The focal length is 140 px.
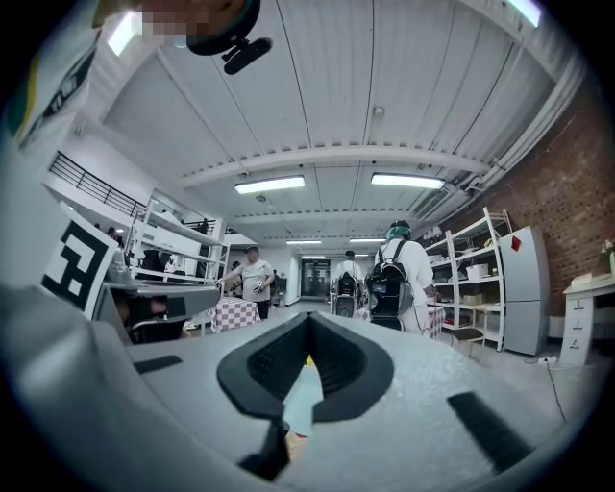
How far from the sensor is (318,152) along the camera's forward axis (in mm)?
1863

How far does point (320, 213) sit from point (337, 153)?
210.5cm

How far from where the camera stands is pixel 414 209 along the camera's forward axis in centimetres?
326.4

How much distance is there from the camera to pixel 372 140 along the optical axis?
66.60 inches

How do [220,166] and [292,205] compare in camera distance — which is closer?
[220,166]

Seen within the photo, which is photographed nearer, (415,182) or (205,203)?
(415,182)

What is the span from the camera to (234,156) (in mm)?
1978

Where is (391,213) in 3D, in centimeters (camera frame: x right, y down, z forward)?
(221.7, -73.7, 350.9)

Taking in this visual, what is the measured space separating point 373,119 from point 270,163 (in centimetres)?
154.1

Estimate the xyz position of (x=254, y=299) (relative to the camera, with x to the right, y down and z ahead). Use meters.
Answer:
(-0.953, 1.016, 2.337)

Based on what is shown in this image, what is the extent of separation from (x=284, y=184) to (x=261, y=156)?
58.4 centimetres

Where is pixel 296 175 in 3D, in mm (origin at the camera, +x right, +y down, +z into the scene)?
(-183, -995, 2055)

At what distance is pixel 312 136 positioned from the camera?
5.629ft

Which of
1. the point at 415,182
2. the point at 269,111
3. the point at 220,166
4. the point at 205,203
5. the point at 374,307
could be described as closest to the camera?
the point at 374,307

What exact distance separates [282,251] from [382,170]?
4562 millimetres

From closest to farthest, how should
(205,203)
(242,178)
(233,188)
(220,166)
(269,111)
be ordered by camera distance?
(269,111) → (220,166) → (242,178) → (233,188) → (205,203)

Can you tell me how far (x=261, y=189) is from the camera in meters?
2.309

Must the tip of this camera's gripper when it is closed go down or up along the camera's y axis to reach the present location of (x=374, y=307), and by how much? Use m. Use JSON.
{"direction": "down", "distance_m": 0.434}

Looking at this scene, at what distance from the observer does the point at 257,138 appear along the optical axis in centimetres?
172.1

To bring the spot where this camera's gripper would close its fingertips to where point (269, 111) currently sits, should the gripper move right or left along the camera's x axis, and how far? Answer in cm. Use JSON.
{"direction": "left", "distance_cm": 45.9}

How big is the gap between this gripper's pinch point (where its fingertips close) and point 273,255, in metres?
5.893

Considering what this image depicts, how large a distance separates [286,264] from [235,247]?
7.700ft

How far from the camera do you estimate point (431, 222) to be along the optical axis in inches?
137.46

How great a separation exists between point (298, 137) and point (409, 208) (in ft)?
10.781

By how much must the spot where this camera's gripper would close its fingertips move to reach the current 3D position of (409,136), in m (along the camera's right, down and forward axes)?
(1.418, -1.511, 1.392)

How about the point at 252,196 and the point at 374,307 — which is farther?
the point at 252,196

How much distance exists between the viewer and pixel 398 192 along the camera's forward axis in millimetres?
2773
